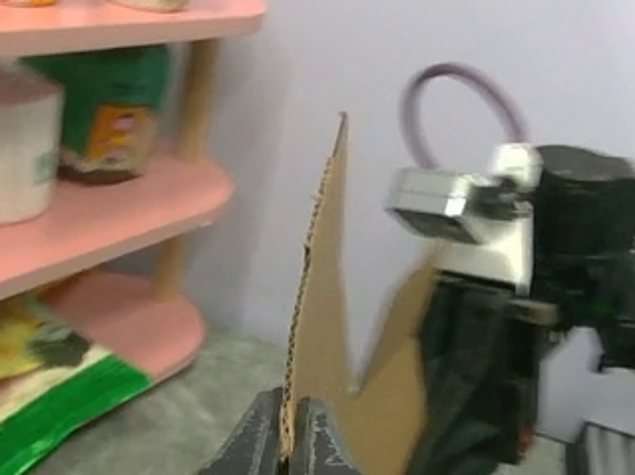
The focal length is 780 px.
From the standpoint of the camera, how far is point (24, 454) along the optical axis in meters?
0.573

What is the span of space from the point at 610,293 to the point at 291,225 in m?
0.460

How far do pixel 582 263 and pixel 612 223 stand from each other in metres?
0.029

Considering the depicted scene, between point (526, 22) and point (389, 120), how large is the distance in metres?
0.156

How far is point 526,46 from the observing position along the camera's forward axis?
73.5cm

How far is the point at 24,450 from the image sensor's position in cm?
57.3

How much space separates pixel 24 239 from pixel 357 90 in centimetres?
36.3

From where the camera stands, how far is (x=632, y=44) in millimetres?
711

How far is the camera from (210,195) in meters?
0.721

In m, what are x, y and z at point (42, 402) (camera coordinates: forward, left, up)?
(0.583, 0.209, -0.125)

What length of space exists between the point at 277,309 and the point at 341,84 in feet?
0.889

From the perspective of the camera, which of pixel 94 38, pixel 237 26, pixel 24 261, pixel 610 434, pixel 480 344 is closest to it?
pixel 480 344

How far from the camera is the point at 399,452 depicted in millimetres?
358

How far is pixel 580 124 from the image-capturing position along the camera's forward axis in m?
0.748

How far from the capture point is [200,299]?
931 mm

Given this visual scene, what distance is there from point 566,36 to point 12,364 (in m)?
0.551

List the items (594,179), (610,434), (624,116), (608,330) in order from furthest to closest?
(610,434)
(624,116)
(608,330)
(594,179)

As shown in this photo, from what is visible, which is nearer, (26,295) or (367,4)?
(26,295)

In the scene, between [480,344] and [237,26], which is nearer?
[480,344]

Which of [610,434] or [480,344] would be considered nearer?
[480,344]

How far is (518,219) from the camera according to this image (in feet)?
1.313

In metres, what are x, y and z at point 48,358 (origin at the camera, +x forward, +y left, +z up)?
(0.599, 0.208, -0.094)

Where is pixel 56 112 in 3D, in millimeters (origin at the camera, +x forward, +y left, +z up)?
(595, 194, 93)
